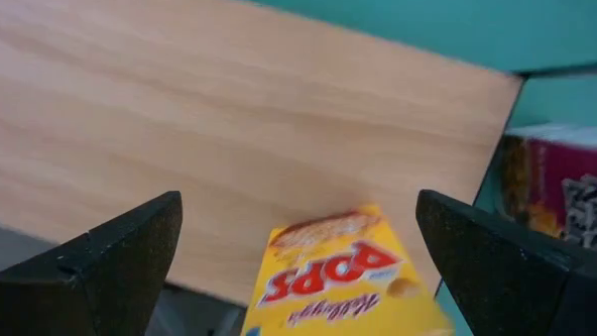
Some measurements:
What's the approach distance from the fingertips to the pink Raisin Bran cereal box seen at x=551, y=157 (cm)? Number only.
7.7
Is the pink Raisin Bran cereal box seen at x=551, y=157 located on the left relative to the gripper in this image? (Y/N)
N
